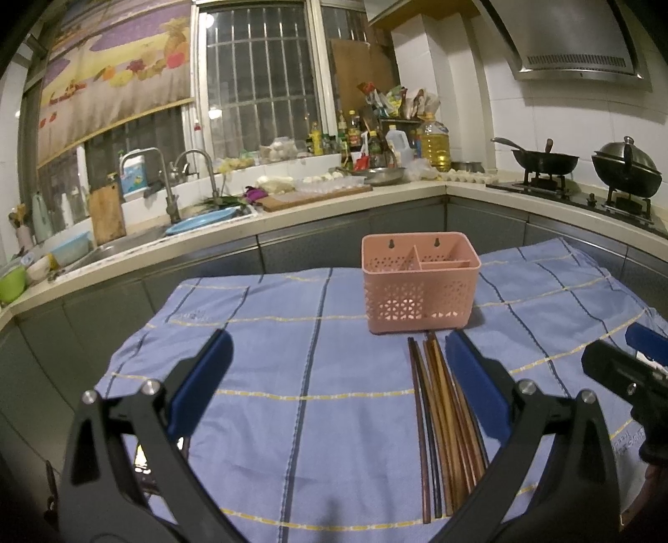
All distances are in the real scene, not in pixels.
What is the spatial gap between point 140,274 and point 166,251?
0.118 meters

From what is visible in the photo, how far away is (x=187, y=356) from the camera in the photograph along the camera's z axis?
1.086 feet

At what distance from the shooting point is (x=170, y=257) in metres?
0.609

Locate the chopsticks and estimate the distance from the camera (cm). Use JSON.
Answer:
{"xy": [443, 426], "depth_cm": 21.1}

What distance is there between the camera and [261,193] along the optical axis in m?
0.984

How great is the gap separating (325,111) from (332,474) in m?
1.488

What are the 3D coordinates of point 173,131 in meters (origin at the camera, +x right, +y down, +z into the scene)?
(-0.814, -0.658, 0.957)

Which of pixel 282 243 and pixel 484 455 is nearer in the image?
pixel 484 455

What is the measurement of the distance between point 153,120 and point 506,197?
1.571 m

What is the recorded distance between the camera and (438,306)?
335 mm

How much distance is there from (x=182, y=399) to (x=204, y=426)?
245 millimetres

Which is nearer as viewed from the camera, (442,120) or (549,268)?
(549,268)

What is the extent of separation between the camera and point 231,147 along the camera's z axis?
3.985 feet

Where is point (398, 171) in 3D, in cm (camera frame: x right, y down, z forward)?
(26.2, -40.4, 104.4)

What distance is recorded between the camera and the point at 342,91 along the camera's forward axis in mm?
1215

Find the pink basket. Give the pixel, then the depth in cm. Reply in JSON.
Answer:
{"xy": [421, 284], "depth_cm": 32.1}

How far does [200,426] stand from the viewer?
228 mm

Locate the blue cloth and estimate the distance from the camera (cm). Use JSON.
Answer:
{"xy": [267, 376], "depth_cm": 30.2}

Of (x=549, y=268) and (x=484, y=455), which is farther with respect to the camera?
(x=549, y=268)

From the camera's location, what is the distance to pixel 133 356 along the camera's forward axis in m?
0.318
